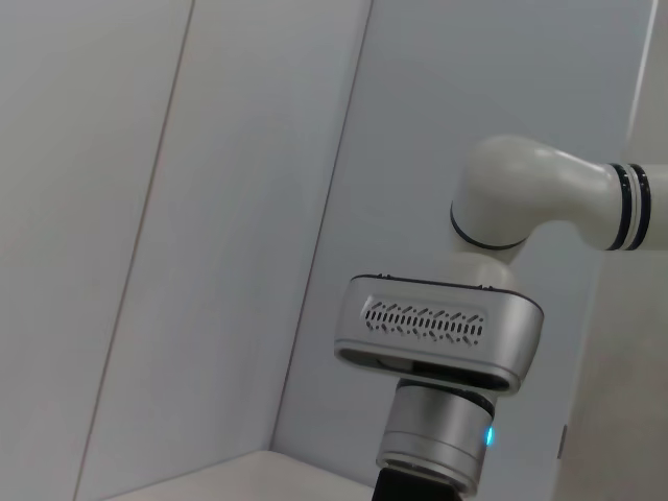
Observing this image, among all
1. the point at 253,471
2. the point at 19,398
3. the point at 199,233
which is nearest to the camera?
the point at 19,398

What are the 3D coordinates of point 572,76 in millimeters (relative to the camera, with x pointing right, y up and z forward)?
(314, 227, 823)

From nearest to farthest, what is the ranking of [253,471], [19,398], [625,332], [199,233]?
[19,398] < [199,233] < [253,471] < [625,332]

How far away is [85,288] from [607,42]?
691mm

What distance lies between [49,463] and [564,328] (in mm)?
596

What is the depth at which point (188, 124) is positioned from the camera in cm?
61.0

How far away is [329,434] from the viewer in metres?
0.893

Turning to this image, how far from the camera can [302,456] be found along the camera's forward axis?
0.902 meters

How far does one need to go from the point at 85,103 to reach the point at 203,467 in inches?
18.13

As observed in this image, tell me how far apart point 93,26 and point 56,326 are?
9.29 inches

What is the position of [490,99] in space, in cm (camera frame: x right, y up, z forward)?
(21.8, 20.6, 85.5)

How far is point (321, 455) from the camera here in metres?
0.893

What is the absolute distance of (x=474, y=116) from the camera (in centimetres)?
86.0

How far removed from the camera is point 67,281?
1.684 feet

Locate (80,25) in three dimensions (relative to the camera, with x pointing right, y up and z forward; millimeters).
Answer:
(-183, 170, 479)

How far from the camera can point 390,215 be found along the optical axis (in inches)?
34.94

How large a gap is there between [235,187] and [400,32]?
37.4cm

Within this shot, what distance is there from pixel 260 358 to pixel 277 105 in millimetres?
328

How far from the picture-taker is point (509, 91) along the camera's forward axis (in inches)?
33.36

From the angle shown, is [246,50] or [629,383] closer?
[246,50]

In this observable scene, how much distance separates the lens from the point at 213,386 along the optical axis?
29.48 inches

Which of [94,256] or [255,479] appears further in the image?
[255,479]

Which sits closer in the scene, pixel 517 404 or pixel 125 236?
pixel 125 236
